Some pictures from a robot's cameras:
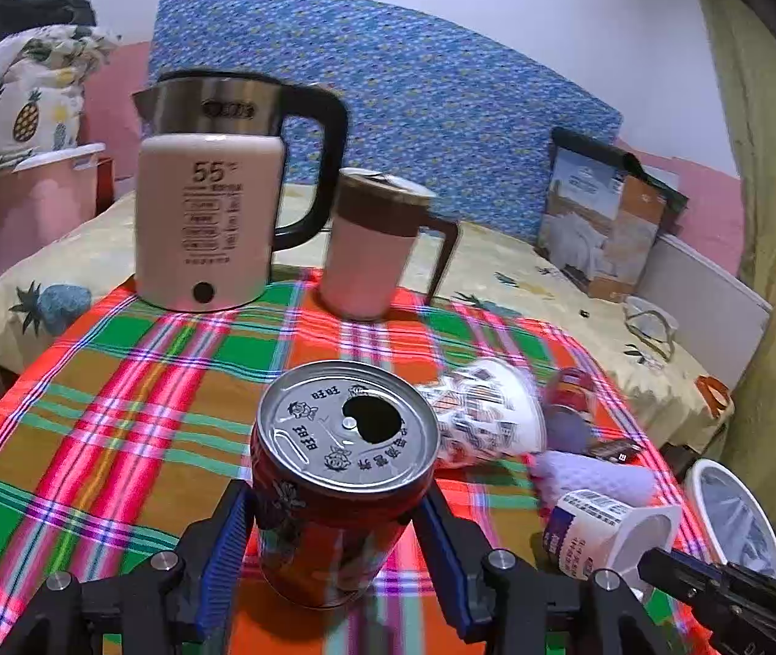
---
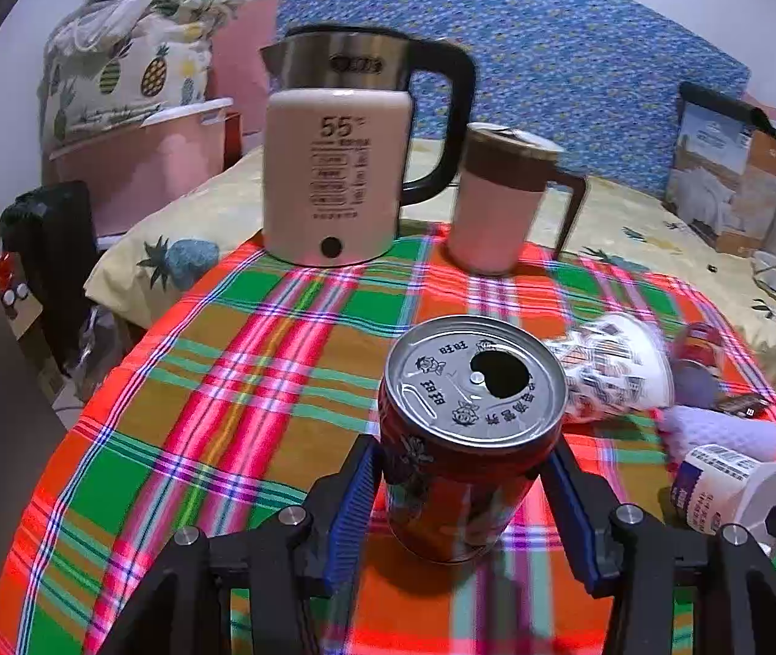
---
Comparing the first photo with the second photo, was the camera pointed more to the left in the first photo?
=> no
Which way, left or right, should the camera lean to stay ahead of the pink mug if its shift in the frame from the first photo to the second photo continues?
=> right
